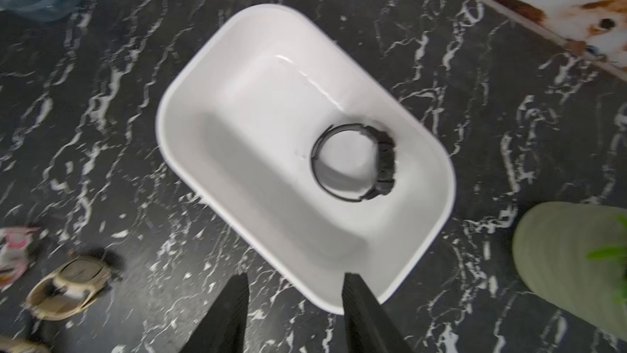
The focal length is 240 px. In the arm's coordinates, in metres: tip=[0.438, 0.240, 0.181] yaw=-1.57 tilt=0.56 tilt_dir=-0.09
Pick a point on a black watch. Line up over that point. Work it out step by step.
Black watch: pixel (387, 165)
Where the gripper would land: (290, 213)
Offset right in the picture ≈ 0.088 m
Offset up in the picture ≈ 0.047 m
Picture right, in the arm's axes = (cos(yaw), sin(yaw)) = (cos(-1.57), sin(-1.57)) = (0.001, -1.000)
Picture up, in the arm's axes = (-sin(yaw), cos(yaw)) = (1.000, 0.001)
Move = offset right * picture right + offset up * picture up = 0.088 * (0.001, -1.000) + 0.047 * (1.000, 0.001) = (0.047, -0.088) m
Target = tip + move = (0.438, 0.240) + (0.047, -0.088) = (0.485, 0.152) m
Length of the move = sqrt(0.047^2 + (-0.088)^2) = 0.100 m
Lined up already (within 0.02 m)? 0.100 >= 0.02, so no
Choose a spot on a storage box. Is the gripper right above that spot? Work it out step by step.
Storage box: pixel (194, 86)
Where the gripper would land: (290, 213)
Offset right in the picture ≈ -0.092 m
Offset up in the picture ≈ 0.112 m
Picture right, in the arm's axes = (cos(yaw), sin(yaw)) = (cos(-1.57), sin(-1.57)) = (0.001, -1.000)
Picture up, in the arm's axes = (-sin(yaw), cos(yaw)) = (1.000, 0.001)
Move = offset right * picture right + offset up * picture up = -0.092 * (0.001, -1.000) + 0.112 * (1.000, 0.001) = (0.112, 0.092) m
Target = tip + move = (0.438, 0.240) + (0.112, 0.092) = (0.550, 0.332) m
Length of the move = sqrt(0.112^2 + 0.092^2) = 0.145 m
Lined up (within 0.02 m)? 0.145 >= 0.02, so no
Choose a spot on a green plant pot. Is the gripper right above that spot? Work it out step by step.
Green plant pot: pixel (566, 259)
Where the gripper would land: (290, 213)
Offset right in the picture ≈ 0.243 m
Offset up in the picture ≈ -0.027 m
Picture right, in the arm's axes = (cos(yaw), sin(yaw)) = (cos(-1.57), sin(-1.57)) = (0.001, -1.000)
Picture up, in the arm's axes = (-sin(yaw), cos(yaw)) = (1.000, 0.001)
Move = offset right * picture right + offset up * picture up = 0.243 * (0.001, -1.000) + (-0.027) * (1.000, 0.001) = (-0.027, -0.243) m
Target = tip + move = (0.438, 0.240) + (-0.027, -0.243) = (0.411, -0.003) m
Length of the move = sqrt((-0.027)^2 + (-0.243)^2) = 0.244 m
Lined up (within 0.02 m)? 0.244 >= 0.02, so no
